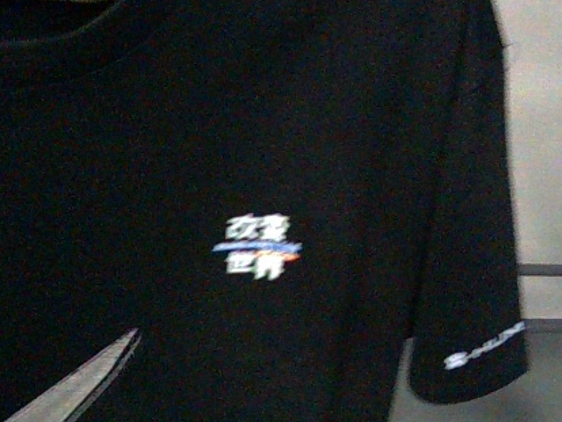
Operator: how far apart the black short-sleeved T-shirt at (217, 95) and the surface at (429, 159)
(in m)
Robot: 0.118
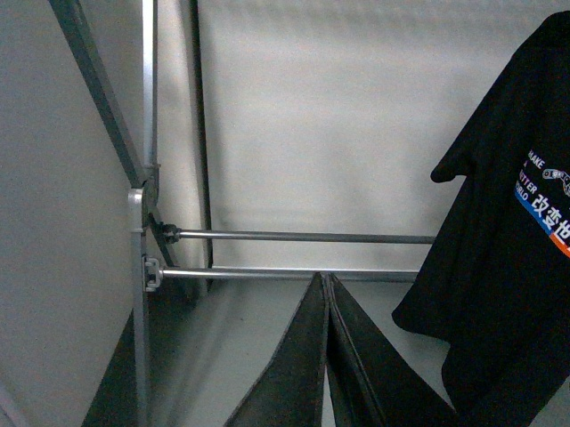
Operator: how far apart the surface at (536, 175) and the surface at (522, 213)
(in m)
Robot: 0.075
